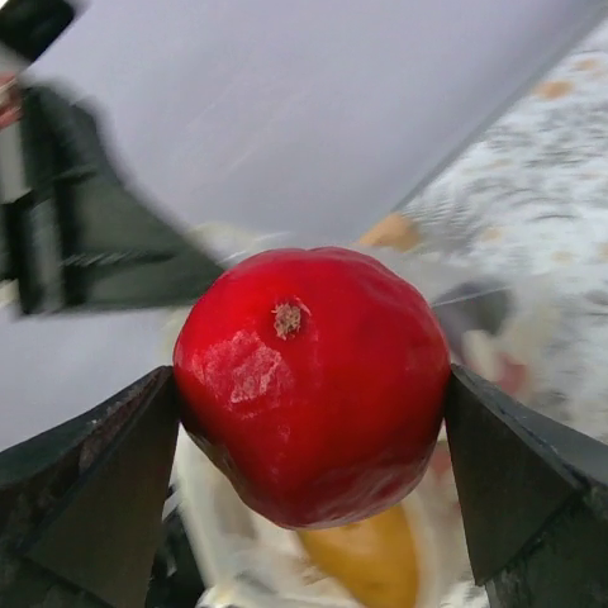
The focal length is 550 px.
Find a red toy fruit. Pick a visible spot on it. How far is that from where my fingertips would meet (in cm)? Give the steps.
Where the fingertips would meet: pixel (311, 377), depth ≈ 14.9 cm
Red toy fruit: pixel (314, 360), depth ≈ 11.5 cm
Forward = object depth − fingertip depth = 11.5 − 14.9 = -3.4 cm
Right of the fingertips ≈ 0.1 cm
Down from the fingertips ≈ -0.8 cm
Straight-line distance = √(forward² + right² + down²) = √((-3.4)² + 0.1² + (-0.8)²) = 3.5 cm
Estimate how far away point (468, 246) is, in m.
0.538
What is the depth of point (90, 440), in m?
0.093
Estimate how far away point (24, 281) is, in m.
0.230
